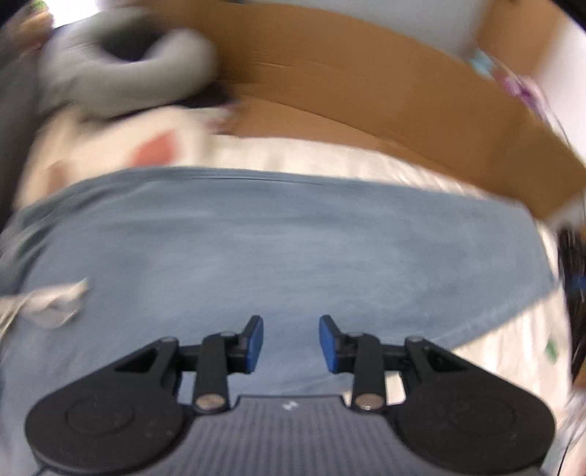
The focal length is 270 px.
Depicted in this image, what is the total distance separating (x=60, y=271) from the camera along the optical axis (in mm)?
220

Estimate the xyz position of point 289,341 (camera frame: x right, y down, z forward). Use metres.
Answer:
(-0.003, 0.075, 0.244)

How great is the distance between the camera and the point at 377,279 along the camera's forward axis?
287mm

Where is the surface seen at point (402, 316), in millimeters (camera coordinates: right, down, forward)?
(119, 61, 269)

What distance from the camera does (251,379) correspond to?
0.219 meters

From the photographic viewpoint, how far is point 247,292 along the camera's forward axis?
0.257 m

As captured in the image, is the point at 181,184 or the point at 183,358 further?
the point at 181,184

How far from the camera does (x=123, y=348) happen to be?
21.0 centimetres

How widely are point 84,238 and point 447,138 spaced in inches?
24.27

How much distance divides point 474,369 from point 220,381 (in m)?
0.077

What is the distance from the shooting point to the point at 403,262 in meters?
0.304

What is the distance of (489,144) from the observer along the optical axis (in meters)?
0.400

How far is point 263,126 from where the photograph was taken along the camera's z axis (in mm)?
419

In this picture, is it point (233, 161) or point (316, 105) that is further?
point (316, 105)

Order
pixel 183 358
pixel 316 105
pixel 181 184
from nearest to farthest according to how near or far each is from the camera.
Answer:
pixel 183 358, pixel 181 184, pixel 316 105

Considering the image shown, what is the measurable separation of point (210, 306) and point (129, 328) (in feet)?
0.277

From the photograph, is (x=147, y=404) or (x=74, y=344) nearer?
(x=147, y=404)

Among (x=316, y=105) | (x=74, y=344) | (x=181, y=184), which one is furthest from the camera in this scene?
(x=316, y=105)

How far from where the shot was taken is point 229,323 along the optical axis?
0.240 meters

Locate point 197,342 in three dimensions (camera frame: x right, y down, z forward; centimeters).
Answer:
(-8.6, 7.4, 22.8)

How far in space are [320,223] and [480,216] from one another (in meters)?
0.291

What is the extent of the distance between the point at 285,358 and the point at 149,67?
1.243ft

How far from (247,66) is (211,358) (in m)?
0.517
